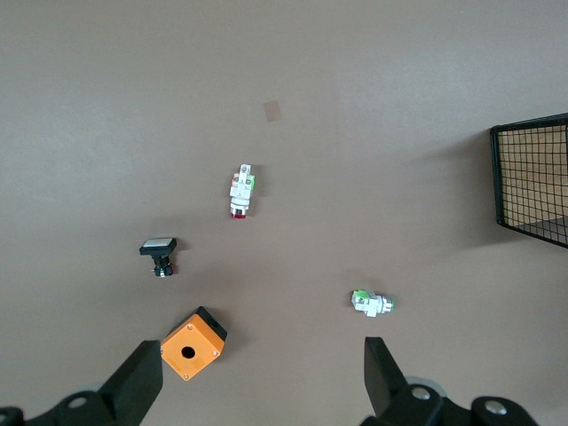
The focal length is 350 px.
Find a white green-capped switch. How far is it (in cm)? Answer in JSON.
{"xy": [370, 302], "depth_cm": 54.4}
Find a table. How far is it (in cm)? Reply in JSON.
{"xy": [256, 378], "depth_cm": 61.1}
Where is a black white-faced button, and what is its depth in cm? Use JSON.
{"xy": [159, 255], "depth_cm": 53.5}
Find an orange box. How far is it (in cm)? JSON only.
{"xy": [193, 343], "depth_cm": 52.7}
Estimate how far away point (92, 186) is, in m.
0.549
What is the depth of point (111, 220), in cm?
55.9
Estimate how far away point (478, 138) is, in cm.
52.8
